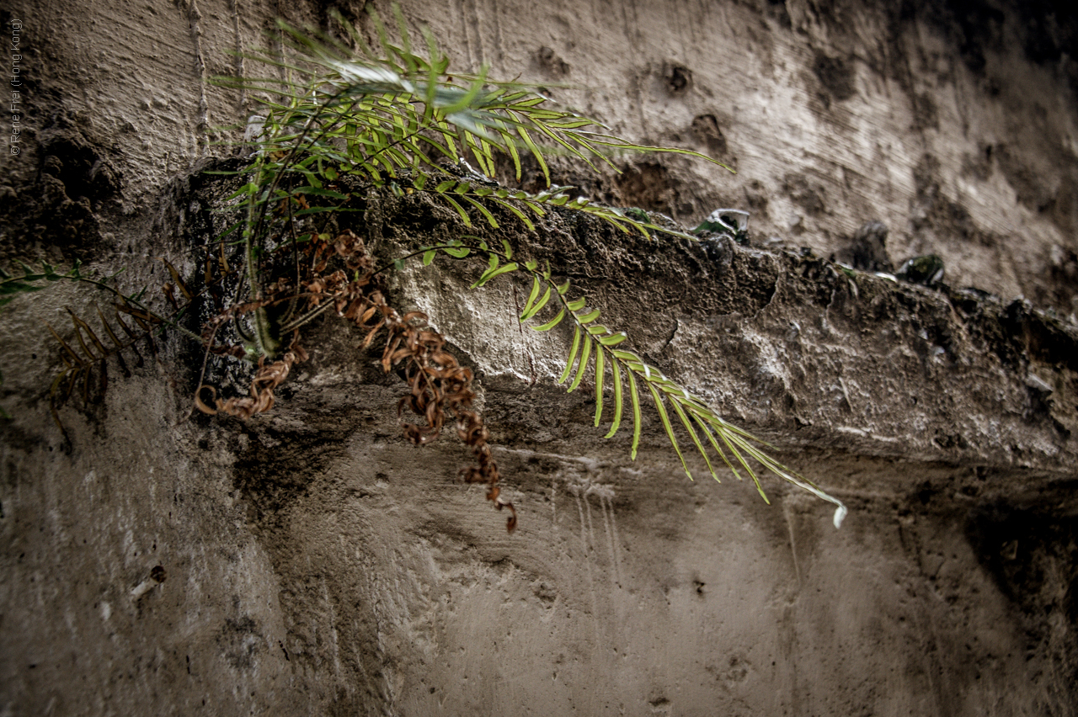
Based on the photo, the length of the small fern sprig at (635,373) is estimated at 11 inches.
